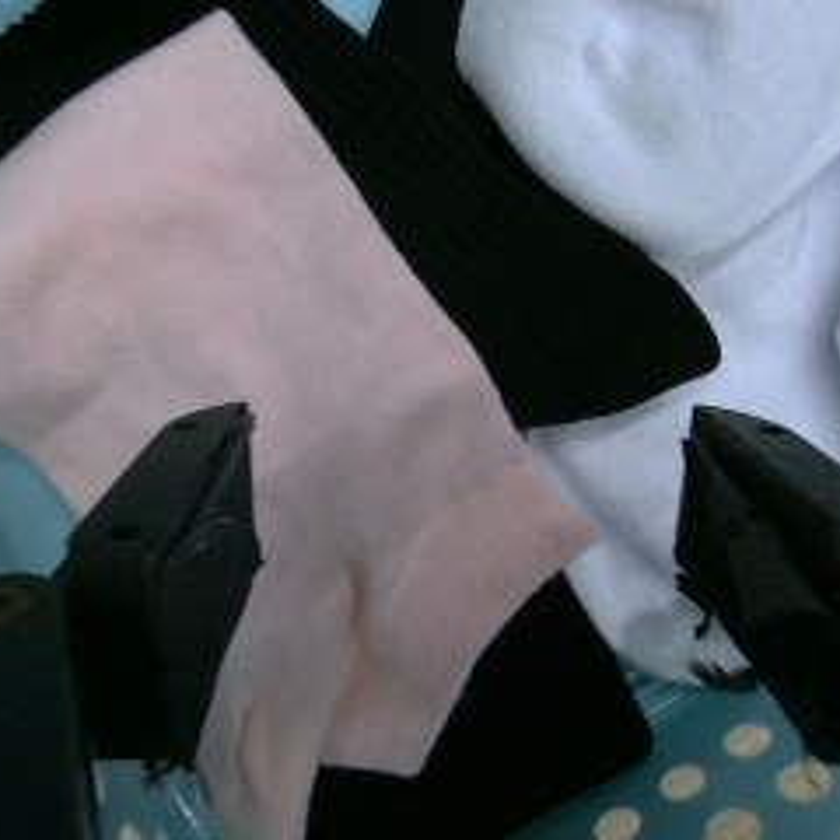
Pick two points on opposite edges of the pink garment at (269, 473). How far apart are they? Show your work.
Actual size ≈ 12.2 cm
Opposite edges: (19, 149), (451, 709)
Apparent size = √((451 − 19)² + (709 − 149)²) = 707 px
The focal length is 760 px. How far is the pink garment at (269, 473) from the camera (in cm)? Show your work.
Distance = focal length × actual size ÷ apparent size = 760 × 12.2 ÷ 707 = 13.1 cm
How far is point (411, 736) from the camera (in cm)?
13.9
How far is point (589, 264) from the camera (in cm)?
13.8
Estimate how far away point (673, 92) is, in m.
0.134
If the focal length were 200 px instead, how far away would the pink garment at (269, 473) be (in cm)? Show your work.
Distance = focal length × actual size ÷ apparent size = 200 × 12.2 ÷ 707 = 3.5 cm
